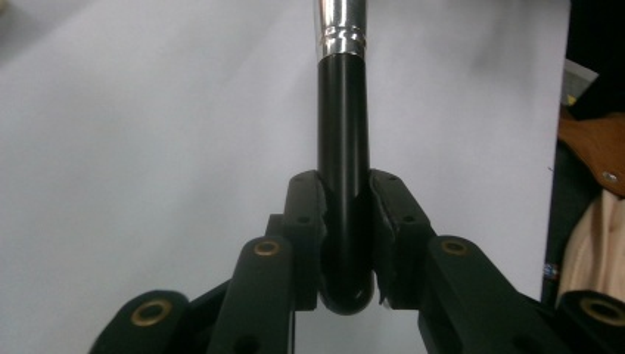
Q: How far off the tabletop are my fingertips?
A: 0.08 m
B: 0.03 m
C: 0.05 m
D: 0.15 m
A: C
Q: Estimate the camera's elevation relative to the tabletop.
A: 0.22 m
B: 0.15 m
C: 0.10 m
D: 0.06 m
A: B
